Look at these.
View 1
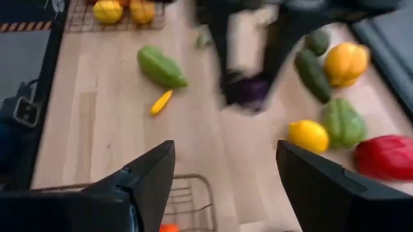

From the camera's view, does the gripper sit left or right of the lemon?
Left.
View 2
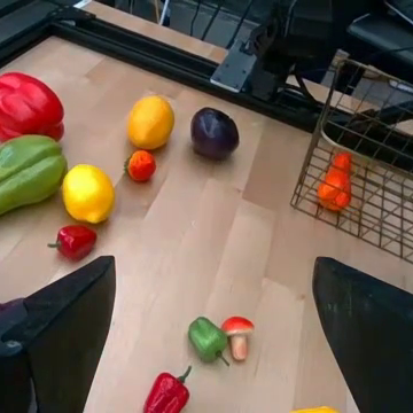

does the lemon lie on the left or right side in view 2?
Left.
